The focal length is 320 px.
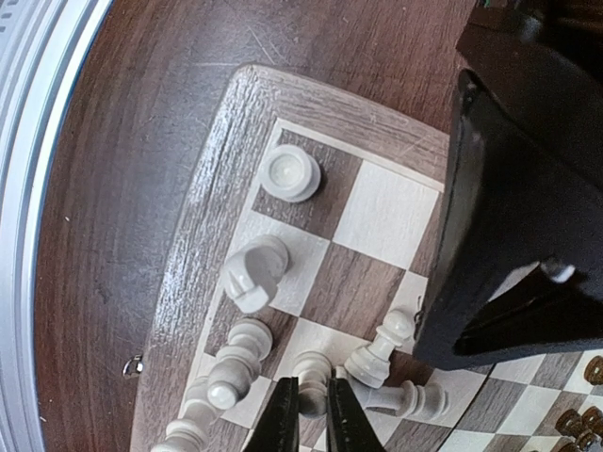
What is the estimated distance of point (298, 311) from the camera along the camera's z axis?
0.11 m

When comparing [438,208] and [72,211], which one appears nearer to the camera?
[438,208]

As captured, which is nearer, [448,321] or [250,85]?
[448,321]

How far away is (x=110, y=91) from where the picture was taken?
0.13 m

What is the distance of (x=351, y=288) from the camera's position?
0.367 feet

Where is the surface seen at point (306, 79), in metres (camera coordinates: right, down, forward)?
(0.000, -0.051, 0.106)

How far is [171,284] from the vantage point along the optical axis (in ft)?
0.38

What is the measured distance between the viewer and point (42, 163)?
0.14 m

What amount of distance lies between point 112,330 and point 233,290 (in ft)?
0.39

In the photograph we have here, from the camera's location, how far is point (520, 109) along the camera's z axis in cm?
2.8

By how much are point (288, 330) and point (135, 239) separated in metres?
0.09

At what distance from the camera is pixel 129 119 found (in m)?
0.13

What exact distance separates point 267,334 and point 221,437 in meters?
0.07

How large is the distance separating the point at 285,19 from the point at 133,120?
86 millimetres

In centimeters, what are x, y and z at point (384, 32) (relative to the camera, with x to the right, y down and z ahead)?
(3.6, -8.8, 12.6)

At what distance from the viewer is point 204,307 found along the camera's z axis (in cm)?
11.5

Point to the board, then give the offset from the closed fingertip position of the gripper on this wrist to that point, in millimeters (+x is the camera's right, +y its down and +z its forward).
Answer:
(247,104), offset (-23, -97, 15)
